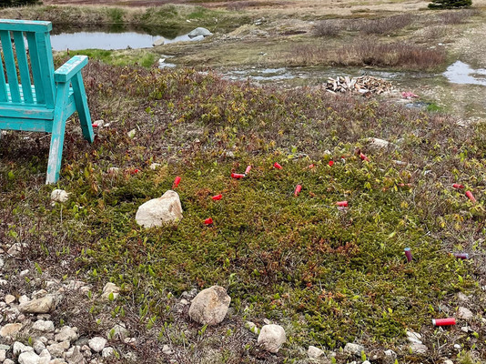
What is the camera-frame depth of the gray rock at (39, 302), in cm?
364.3
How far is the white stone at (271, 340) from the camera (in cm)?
341.4
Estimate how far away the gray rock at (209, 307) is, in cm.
363.9
